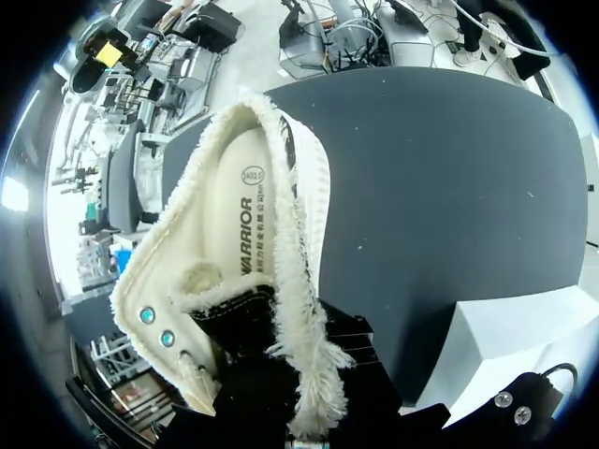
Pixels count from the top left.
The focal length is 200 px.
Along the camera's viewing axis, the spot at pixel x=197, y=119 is 143.7 centimeters out.
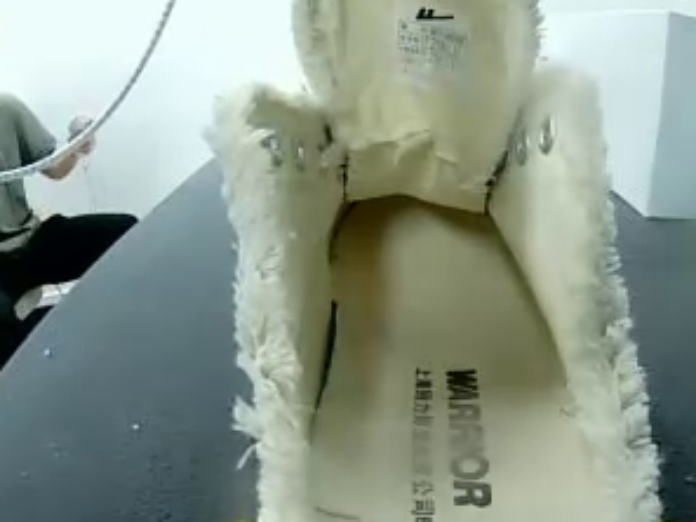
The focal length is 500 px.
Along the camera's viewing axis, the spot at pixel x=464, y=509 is 9.0 centimeters out.
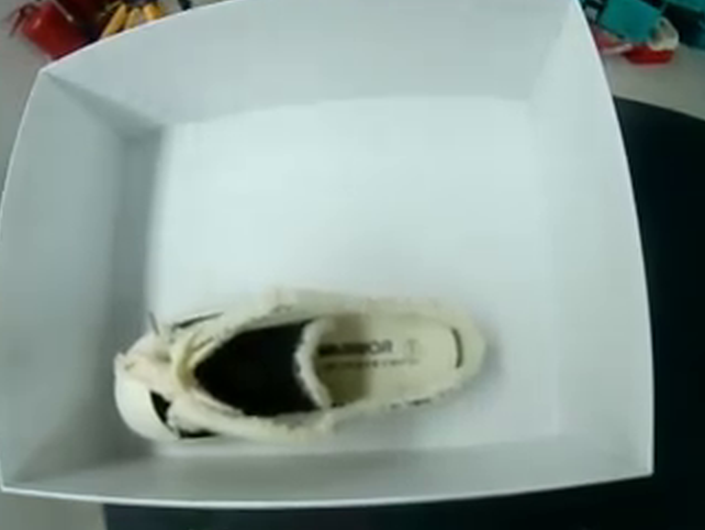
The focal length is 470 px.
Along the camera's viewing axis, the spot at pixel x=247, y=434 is 24.6 centimeters out.
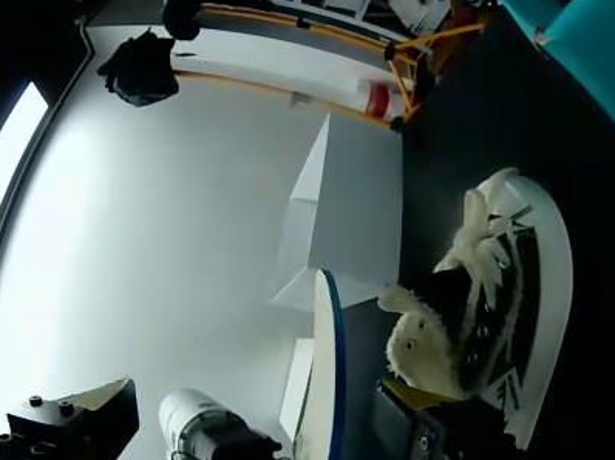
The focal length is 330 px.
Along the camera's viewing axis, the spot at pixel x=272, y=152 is 188.4 centimeters out.
